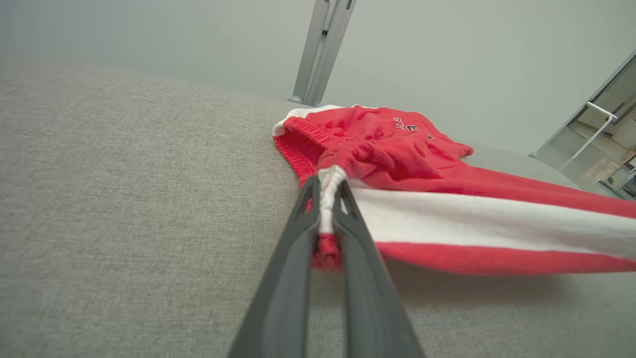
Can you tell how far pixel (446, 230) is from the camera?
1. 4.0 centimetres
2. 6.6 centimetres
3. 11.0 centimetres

3

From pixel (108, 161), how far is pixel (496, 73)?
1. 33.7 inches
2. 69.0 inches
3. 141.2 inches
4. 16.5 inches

1

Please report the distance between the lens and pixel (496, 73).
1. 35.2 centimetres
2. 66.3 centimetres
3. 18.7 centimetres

2

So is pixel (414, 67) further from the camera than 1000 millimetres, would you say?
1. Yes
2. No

2

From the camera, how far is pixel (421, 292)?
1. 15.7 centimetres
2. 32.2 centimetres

1

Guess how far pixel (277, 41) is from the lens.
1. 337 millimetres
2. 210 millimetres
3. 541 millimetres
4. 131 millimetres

3

